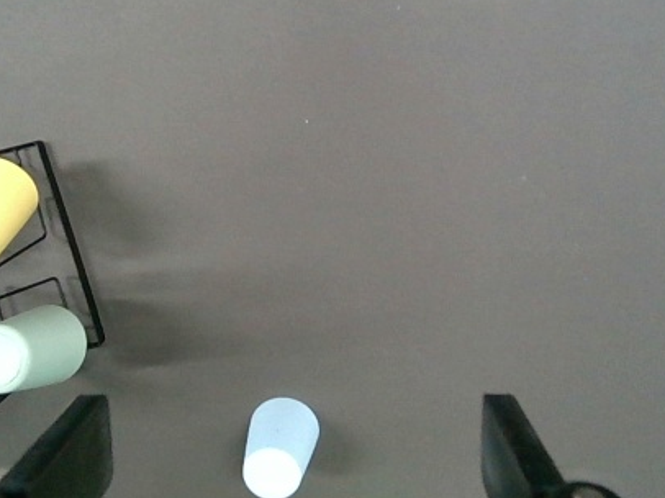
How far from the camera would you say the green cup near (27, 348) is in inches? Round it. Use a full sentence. Looking through the camera, the green cup near (27, 348) is about 21 inches away.
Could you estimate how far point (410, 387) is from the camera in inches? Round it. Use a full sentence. Seen from the camera, point (410, 387) lies at a depth of 27 inches.
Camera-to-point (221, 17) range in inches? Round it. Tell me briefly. The distance between the lens and point (221, 17) is 23 inches.
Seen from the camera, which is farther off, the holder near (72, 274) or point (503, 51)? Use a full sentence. Comparing how far the holder near (72, 274) and point (503, 51) are from the camera, the farther is the holder near (72, 274).
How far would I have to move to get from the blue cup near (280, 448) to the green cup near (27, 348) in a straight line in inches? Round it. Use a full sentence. The blue cup near (280, 448) and the green cup near (27, 348) sit about 10 inches from each other.
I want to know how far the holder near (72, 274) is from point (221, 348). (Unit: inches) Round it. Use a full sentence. The distance separating the holder near (72, 274) and point (221, 348) is roughly 7 inches.
